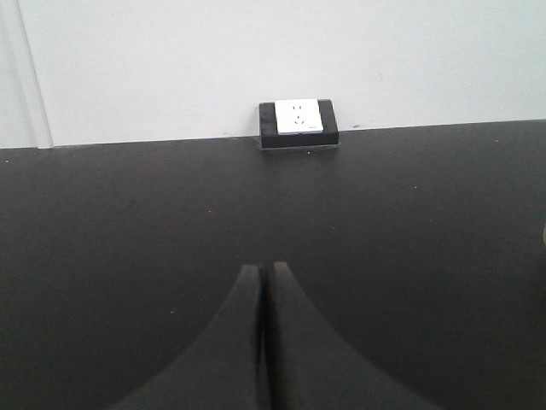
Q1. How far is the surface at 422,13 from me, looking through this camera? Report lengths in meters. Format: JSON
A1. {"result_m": 0.790}

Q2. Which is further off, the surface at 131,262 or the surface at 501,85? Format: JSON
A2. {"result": "surface at 501,85"}

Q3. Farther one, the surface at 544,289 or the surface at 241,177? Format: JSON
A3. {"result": "surface at 241,177"}

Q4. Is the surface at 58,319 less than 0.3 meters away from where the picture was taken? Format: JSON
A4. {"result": false}

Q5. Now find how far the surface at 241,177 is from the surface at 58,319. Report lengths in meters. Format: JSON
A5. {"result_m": 0.345}

